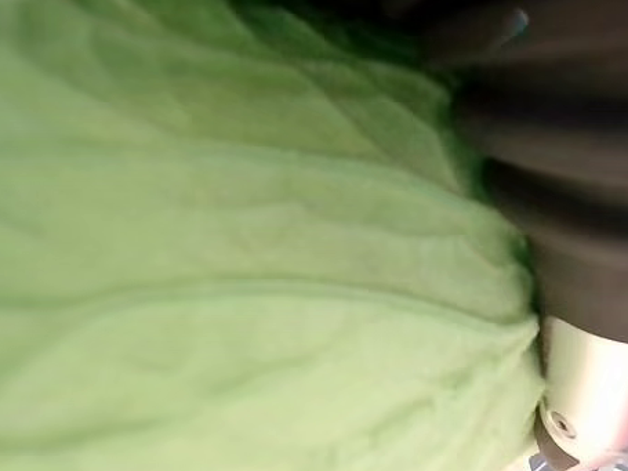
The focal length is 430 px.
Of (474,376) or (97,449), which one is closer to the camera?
(97,449)

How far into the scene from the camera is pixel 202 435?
0.227ft

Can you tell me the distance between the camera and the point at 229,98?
7.5 centimetres

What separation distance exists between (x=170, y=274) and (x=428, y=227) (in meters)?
0.051

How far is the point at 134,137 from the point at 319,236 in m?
0.033

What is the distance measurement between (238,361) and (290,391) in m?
0.011

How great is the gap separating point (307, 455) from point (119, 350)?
0.128 feet

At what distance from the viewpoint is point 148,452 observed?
6.6 centimetres

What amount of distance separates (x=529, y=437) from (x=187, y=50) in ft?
0.419

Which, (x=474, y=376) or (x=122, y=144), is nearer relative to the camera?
(x=122, y=144)

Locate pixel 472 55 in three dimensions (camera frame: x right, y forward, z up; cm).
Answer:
(2.7, 7.7, 3.0)

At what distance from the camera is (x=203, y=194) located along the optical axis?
71mm

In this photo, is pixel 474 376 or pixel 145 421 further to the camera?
pixel 474 376

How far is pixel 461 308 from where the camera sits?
9.2 centimetres

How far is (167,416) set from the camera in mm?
68

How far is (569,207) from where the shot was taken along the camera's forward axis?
81mm

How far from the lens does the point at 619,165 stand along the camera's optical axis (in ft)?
0.220

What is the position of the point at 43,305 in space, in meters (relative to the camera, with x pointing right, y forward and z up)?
(-0.038, 0.062, -0.010)

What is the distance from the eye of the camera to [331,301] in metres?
0.079

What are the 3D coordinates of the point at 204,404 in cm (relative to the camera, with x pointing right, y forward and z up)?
(-1.8, 6.9, -2.8)

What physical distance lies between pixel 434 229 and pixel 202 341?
50 millimetres
